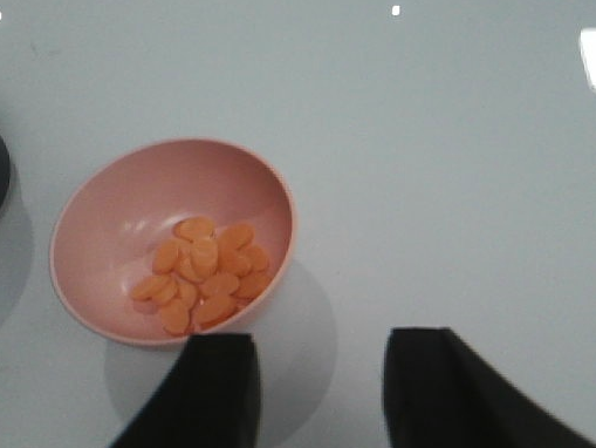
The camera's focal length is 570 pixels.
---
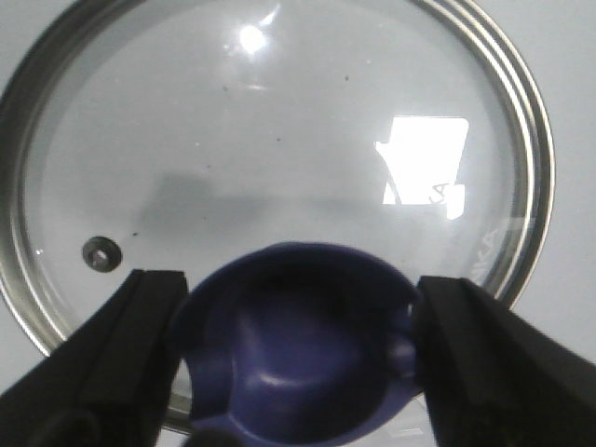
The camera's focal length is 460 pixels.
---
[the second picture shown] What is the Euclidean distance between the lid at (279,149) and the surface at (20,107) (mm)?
About 69 mm.

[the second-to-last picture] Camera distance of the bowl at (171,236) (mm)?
383 mm.

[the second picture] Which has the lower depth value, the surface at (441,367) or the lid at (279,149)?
The surface at (441,367) sits closer.

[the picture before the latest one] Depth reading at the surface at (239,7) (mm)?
It's 513 mm away.

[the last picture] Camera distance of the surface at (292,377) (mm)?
That's 111 mm.

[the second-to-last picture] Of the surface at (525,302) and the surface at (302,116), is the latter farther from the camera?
yes

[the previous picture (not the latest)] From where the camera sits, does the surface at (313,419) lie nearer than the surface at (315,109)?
yes

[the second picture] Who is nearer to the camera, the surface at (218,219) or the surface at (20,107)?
It's the surface at (20,107).

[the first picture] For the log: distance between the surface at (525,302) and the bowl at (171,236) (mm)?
I'd say 227 mm.

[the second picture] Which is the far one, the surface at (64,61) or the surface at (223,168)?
The surface at (223,168), by depth.

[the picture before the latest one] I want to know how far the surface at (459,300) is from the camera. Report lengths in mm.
Around 345 mm.

